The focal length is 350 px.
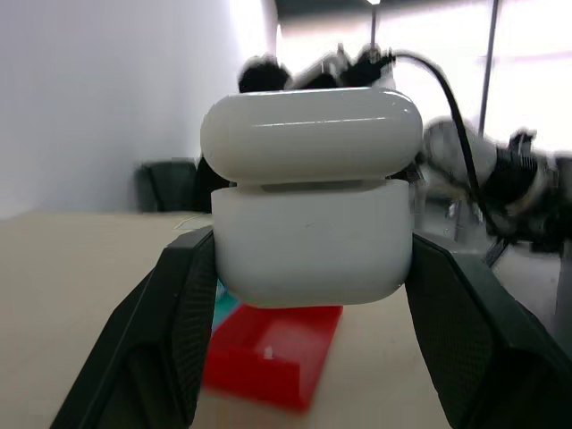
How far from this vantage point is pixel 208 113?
0.270 feet

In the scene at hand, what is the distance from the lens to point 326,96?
0.261 ft

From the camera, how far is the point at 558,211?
334 millimetres

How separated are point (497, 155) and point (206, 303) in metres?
0.32

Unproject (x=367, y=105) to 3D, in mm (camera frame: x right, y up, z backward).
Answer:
(18, 24, -78)

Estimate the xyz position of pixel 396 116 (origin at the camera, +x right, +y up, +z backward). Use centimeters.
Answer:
(2.4, 2.2, -7.7)

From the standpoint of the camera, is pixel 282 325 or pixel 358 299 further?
pixel 282 325

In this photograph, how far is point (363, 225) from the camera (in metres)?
0.08

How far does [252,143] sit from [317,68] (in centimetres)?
20.3

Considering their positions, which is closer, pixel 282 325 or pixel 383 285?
pixel 383 285

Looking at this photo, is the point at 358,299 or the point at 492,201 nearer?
the point at 358,299

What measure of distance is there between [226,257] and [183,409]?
34mm

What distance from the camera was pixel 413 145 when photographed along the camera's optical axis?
3.14 inches

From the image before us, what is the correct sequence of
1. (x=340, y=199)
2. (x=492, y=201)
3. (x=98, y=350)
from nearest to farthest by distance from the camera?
(x=98, y=350)
(x=340, y=199)
(x=492, y=201)

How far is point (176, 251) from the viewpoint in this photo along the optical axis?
7.9 centimetres

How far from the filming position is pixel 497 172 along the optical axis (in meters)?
0.32

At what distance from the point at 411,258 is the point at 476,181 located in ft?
0.86

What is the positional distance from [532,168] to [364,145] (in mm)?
322

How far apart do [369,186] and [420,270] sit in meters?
0.02

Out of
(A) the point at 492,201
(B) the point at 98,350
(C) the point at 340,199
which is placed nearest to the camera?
(B) the point at 98,350

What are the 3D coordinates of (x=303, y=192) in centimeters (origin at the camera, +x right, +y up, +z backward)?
(0.4, 0.6, -8.4)

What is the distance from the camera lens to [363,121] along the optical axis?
0.08 metres

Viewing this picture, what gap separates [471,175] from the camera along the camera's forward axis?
0.992ft
